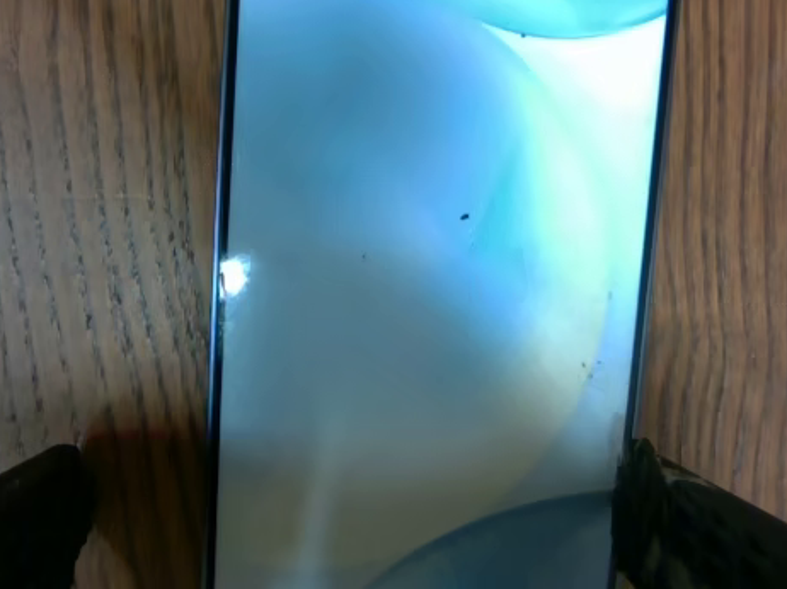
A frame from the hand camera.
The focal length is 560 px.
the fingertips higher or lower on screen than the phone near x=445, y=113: Lower
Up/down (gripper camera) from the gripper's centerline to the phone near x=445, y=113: Up
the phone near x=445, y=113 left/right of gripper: Right
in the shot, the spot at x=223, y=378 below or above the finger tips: Above
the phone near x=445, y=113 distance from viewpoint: 9.8 cm
